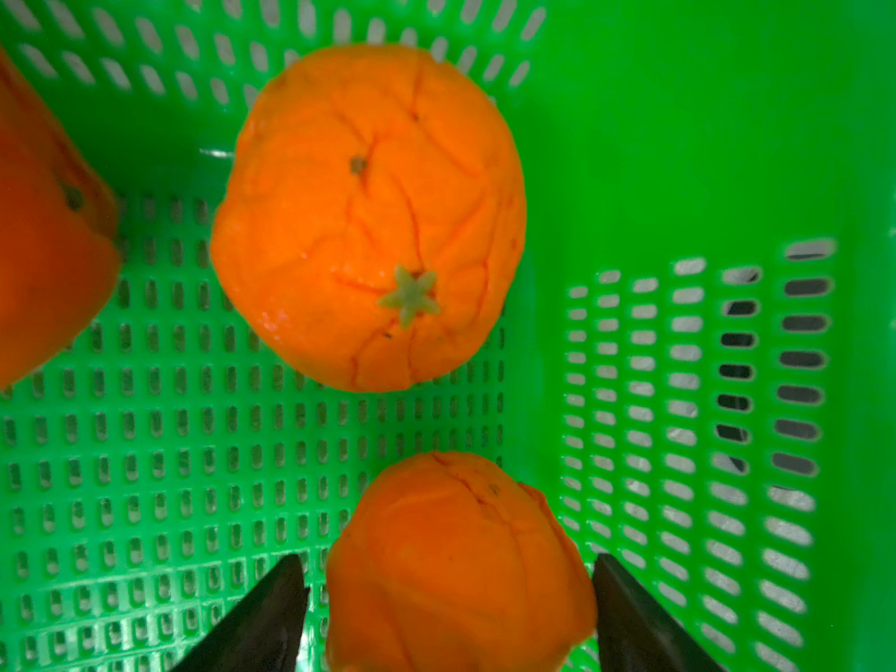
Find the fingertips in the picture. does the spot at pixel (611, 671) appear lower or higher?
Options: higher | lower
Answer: lower
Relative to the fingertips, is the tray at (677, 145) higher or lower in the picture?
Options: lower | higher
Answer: higher
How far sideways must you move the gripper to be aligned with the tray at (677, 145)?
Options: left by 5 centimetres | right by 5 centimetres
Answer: right by 5 centimetres
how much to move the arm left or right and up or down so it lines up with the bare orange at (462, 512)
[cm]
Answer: right by 0 centimetres, up by 2 centimetres
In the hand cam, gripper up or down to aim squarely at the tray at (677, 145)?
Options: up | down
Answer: up
